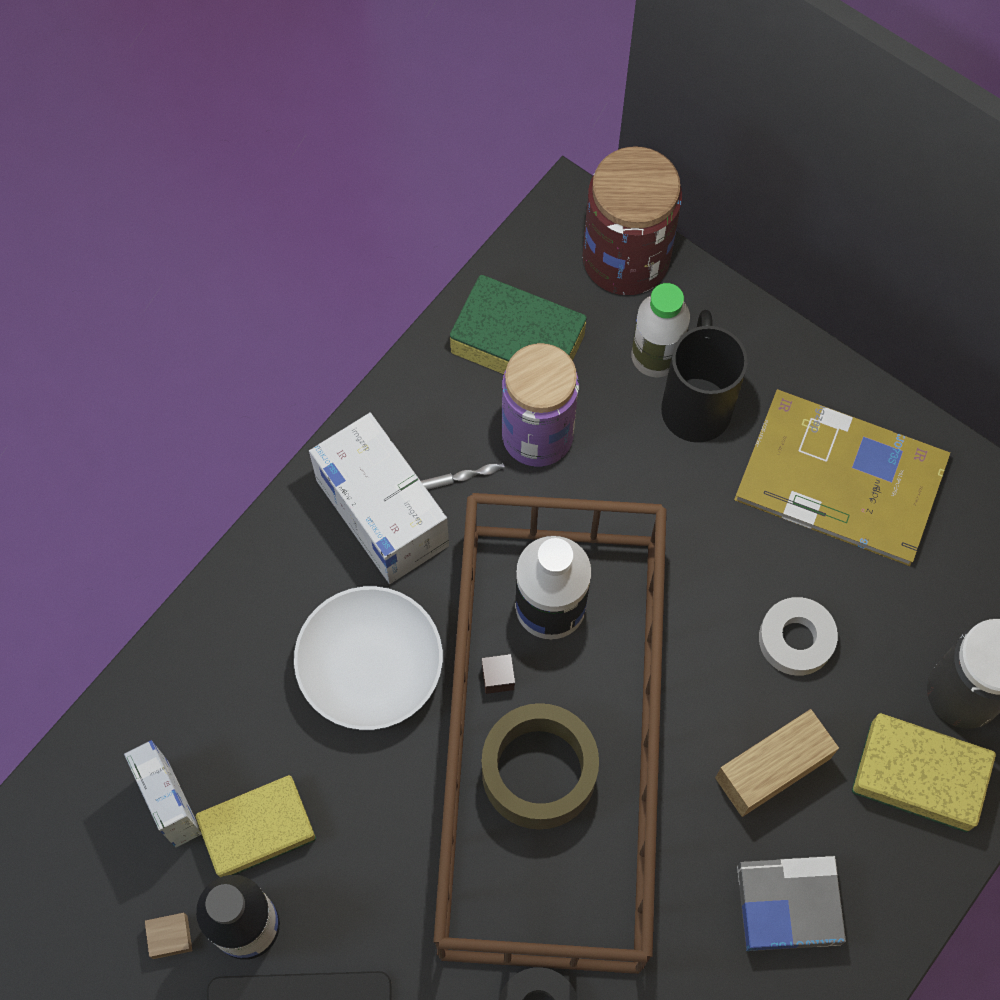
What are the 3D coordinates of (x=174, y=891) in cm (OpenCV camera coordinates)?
(-28.7, 34.5, 154.3)

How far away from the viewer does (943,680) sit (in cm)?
154.6

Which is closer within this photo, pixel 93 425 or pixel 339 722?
pixel 339 722

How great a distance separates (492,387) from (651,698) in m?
0.378

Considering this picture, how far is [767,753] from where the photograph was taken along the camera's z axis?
1.544 meters

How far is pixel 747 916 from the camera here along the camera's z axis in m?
1.511

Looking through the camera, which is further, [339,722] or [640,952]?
[339,722]

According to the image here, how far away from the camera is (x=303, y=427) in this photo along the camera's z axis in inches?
93.06

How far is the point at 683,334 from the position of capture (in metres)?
1.655

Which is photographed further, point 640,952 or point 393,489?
point 393,489

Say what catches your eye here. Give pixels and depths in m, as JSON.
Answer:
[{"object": "bottle", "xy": [659, 329], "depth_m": 1.639}]

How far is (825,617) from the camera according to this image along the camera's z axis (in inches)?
63.59

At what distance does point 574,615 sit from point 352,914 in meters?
0.328

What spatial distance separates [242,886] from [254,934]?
40 mm

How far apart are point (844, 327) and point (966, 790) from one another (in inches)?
24.77

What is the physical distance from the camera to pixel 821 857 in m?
1.529

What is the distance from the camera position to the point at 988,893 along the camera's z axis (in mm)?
2142

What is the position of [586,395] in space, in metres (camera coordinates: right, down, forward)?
(0.085, -0.102, 1.717)
